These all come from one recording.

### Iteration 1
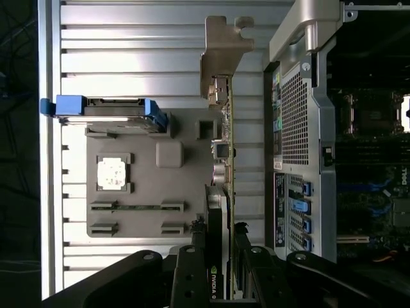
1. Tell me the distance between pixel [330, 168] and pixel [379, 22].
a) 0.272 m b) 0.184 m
b
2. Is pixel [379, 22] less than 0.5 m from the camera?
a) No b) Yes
b
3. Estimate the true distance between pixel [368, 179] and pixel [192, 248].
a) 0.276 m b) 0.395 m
b
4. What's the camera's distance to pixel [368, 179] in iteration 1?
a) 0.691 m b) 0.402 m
b

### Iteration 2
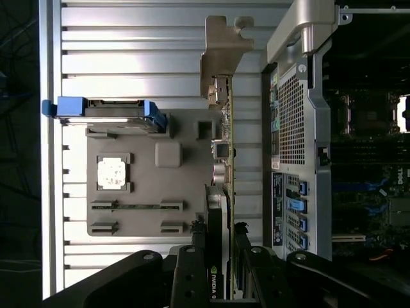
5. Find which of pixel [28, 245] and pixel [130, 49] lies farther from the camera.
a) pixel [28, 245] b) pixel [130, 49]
a

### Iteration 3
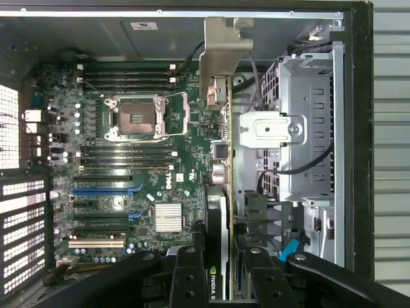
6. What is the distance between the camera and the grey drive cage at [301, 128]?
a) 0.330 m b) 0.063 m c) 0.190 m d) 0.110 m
a
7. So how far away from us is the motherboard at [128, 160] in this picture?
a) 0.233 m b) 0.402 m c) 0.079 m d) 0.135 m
b
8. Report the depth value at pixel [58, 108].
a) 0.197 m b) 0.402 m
b

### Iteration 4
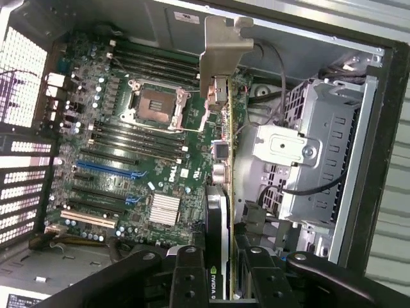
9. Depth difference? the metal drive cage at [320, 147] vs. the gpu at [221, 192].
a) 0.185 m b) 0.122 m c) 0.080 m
a
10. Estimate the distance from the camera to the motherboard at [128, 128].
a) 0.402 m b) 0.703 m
a
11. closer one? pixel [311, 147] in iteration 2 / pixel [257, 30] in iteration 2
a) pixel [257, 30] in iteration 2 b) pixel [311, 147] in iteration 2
b
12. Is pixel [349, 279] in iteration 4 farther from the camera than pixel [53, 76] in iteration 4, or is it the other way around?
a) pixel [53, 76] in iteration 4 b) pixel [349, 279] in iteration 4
a
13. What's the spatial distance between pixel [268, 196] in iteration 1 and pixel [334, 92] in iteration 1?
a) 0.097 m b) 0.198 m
b
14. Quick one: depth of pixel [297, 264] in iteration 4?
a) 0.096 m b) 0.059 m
a
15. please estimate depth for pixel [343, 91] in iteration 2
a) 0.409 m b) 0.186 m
a
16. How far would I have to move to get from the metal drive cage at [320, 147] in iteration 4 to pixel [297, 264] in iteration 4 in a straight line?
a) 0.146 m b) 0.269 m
b
